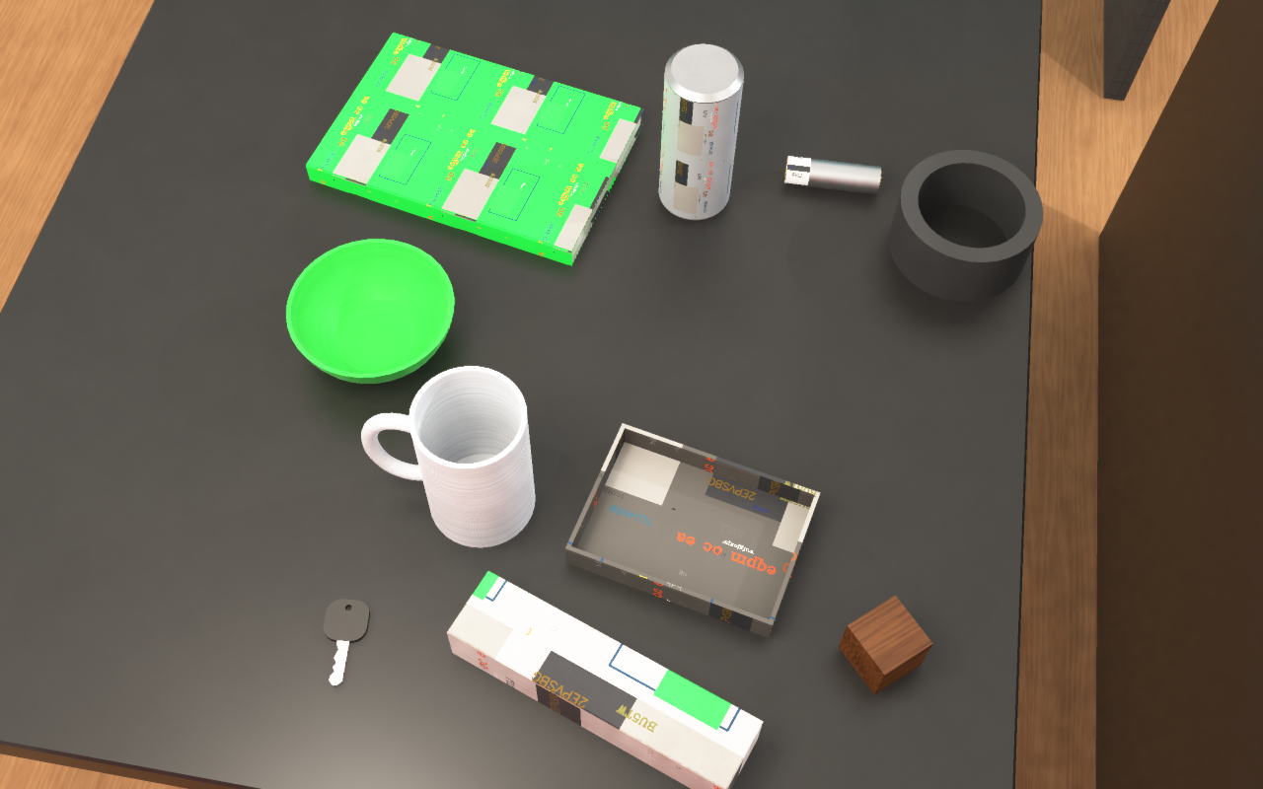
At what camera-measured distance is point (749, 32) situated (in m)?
1.125

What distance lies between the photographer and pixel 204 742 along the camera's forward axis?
0.823 metres

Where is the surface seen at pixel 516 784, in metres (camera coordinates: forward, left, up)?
(0.813, 0.068, -0.229)

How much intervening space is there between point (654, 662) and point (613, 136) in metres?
0.421

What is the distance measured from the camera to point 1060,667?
1616mm

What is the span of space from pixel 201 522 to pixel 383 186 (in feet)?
0.922

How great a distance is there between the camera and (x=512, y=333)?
0.973 meters

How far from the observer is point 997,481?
0.920 meters

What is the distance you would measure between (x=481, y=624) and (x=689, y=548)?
0.147m

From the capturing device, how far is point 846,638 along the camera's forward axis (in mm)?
841

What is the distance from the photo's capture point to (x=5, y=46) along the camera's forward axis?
2.087 m

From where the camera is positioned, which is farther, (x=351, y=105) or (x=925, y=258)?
(x=351, y=105)

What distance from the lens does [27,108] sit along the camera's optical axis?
2026mm

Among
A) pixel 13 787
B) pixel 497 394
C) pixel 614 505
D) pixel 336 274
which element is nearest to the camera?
pixel 497 394

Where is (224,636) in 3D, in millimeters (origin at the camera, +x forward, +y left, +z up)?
(857, 252, -150)

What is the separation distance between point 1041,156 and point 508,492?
1408 millimetres

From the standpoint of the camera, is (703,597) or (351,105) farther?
(351,105)
